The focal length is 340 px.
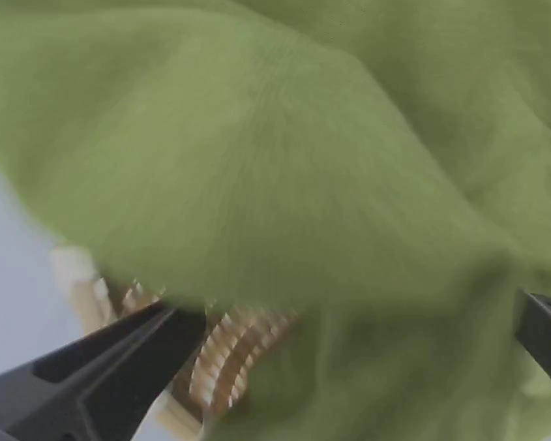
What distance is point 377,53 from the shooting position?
9.4 centimetres

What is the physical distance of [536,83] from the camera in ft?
0.322

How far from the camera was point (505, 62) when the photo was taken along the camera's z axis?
95 mm

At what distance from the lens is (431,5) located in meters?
0.085

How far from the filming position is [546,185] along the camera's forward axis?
0.115m

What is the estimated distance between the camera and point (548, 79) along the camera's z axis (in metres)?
0.096

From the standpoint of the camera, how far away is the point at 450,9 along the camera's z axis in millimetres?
85

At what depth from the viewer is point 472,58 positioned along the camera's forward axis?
0.093m
